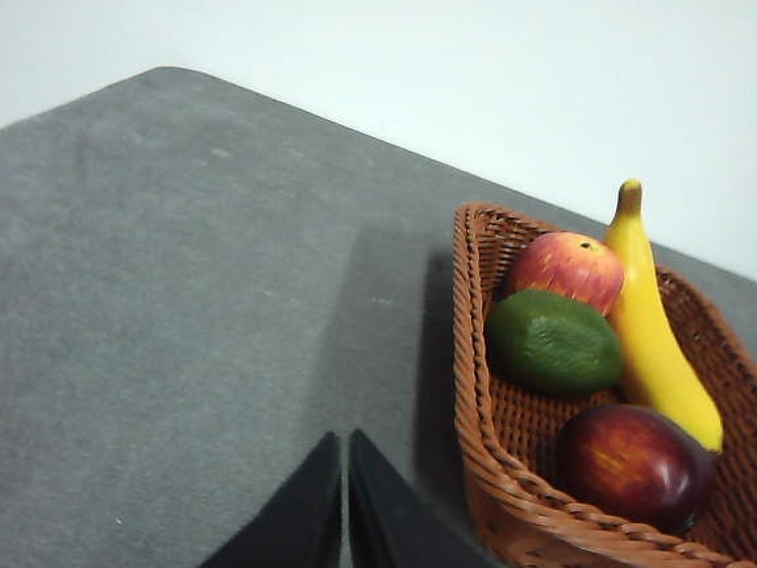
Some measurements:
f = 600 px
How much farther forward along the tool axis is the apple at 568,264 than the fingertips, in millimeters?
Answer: 256 millimeters
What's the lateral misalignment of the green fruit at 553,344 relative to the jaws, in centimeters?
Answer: Right by 11.3 centimeters
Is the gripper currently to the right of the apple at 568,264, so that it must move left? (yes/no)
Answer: No
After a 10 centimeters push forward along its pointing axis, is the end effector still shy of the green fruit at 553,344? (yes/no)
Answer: Yes
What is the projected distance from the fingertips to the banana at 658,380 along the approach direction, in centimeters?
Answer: 20.5 centimeters
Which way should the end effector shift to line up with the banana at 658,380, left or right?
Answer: Right
